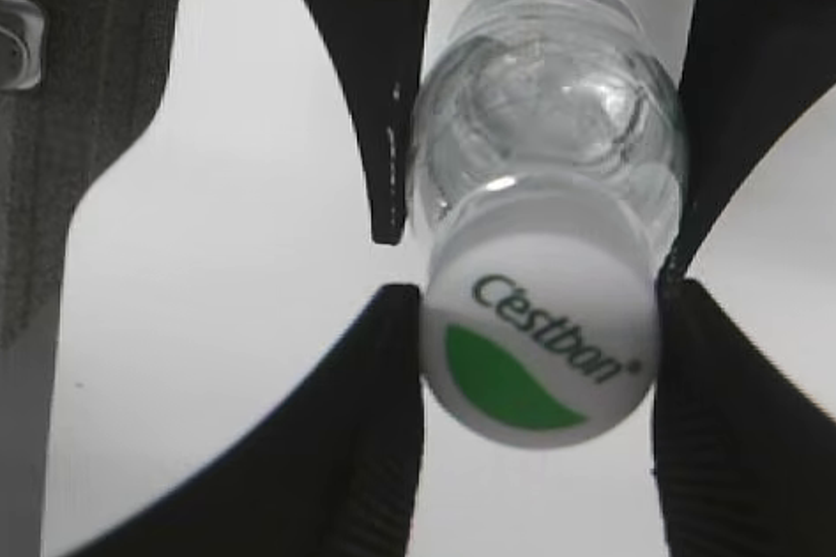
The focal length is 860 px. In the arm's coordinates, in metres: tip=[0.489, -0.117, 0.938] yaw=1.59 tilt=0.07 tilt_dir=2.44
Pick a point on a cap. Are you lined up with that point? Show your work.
Cap: at (539, 356)
Where the gripper would land: (540, 349)
Error right in the picture ~ -0.001 m
Error up in the picture ~ 0.009 m
Picture right, in the arm's axes = (cos(yaw), sin(yaw)) = (cos(1.59), sin(1.59)) = (-0.019, 1.000)
Picture up, in the arm's axes = (-sin(yaw), cos(yaw)) = (-1.000, -0.019)
Move = error right * picture right + error up * picture up = -0.001 * (-0.019, 1.000) + 0.009 * (-1.000, -0.019) = (-0.009, -0.001) m
New position = tip + move = (0.489, -0.117) + (-0.009, -0.001) = (0.480, -0.118) m
Distance to move = sqrt((-0.009)**2 + (-0.001)**2) = 0.009 m
Lined up (within 0.02 m)? 0.009 < 0.02, so yes
